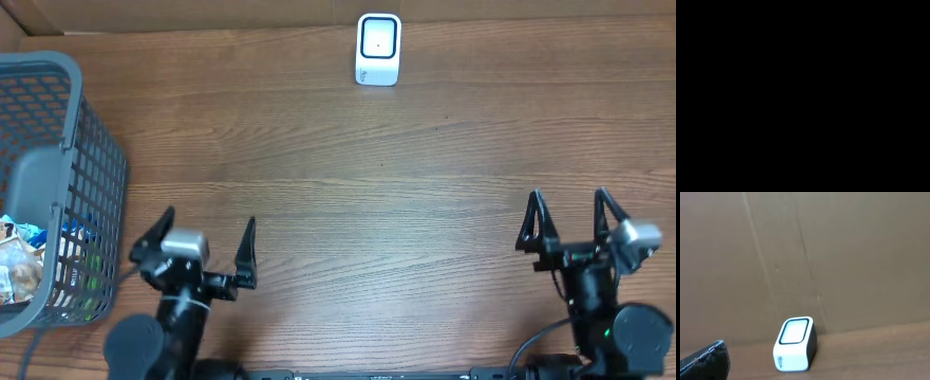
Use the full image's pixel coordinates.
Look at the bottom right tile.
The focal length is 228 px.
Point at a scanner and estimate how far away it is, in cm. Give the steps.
Location: (795, 345)
Opposite edges: (794, 317), (794, 371)
Span in the image = 371 - 317 = 54 px
Actual span: about 13.9 cm
Depth = focal length * actual span / span in the image = 228 * 13.9 / 54 = 58.7 cm
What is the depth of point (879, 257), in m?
0.624
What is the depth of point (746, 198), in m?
0.636
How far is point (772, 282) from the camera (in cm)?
69.1
